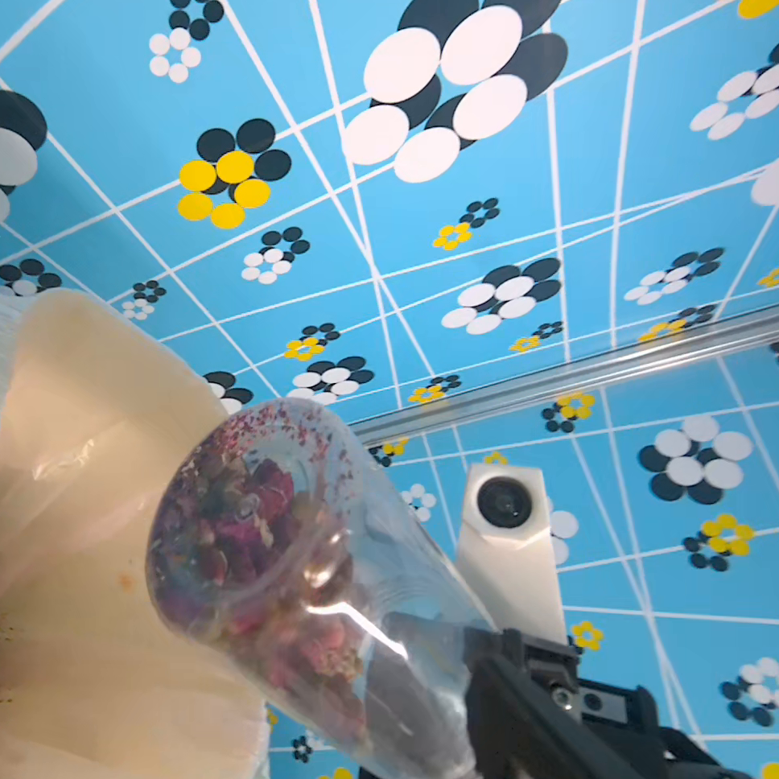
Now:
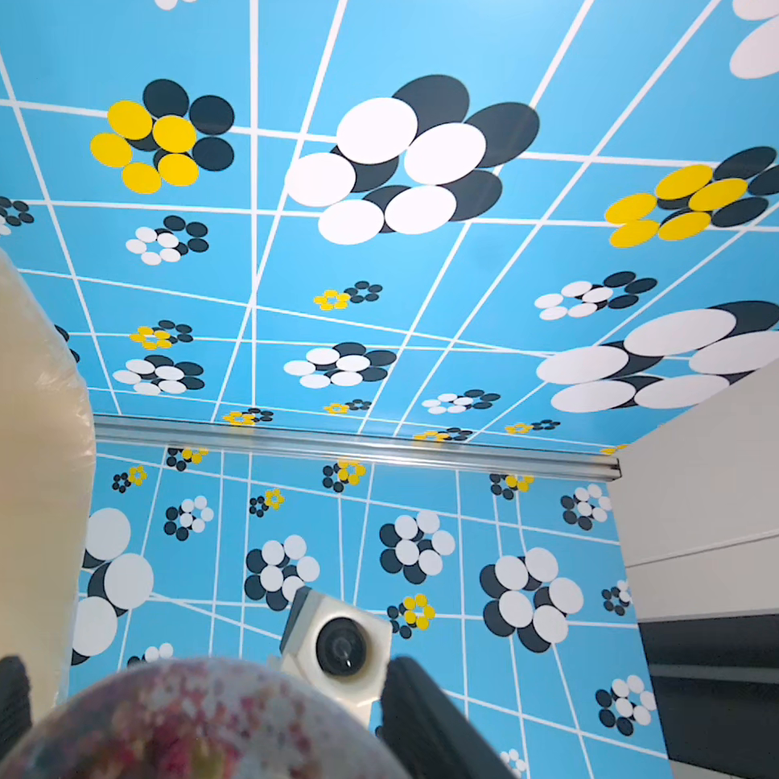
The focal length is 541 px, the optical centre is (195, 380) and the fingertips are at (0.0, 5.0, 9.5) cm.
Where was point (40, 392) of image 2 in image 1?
[176, 395]
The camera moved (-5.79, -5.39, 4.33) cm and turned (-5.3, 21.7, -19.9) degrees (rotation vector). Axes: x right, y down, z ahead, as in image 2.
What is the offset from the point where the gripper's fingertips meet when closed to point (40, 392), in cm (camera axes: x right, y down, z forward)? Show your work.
Match in image 1: (176, 395)
Lens distortion: small
With the camera's turn undone = (176, 395) rotated by (5.3, -21.7, 19.9) degrees = (-34, 298)
Parallax in y = 298 - 392 = -94 px
Pixels from centre = 298 - 380 = -82 px
Depth = (focal length · move down - pixels from centre · move ahead) / parallax = (541 · (-5.39) - (-82) · 4.33) / (-94) = (-2915.99 - (-355.06)) / (-94) = -2560.93 / (-94) = 27.2 cm
Right of the camera = (x - centre x) · depth / focal length = (40 - 195) · 27.2 / 541 = -7.8 cm
Down from the camera = (y - centre y) · depth / focal length = (392 - 380) · 27.2 / 541 = 0.6 cm
From the fingertips = (right, down, depth) - fingertips = (-7.8, 0.6, 27.2) - (0.0, 5.0, 9.5) = (-7.8, -4.4, 17.7) cm
Between the fingers? no
